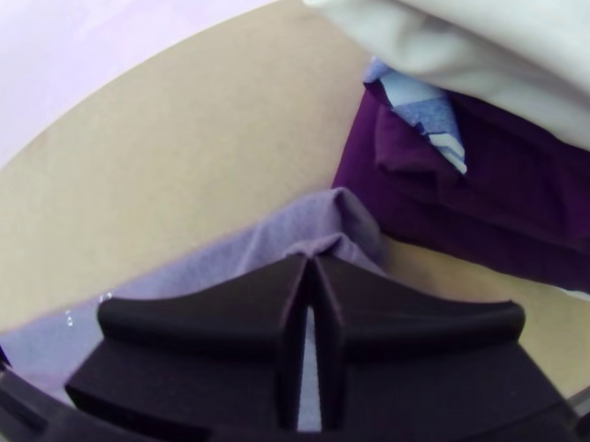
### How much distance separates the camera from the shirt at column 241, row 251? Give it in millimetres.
around 173 mm

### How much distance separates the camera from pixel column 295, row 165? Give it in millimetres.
around 196 mm

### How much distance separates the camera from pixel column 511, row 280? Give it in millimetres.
around 167 mm

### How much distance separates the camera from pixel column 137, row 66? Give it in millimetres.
around 229 mm

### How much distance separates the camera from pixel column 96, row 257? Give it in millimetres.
around 196 mm

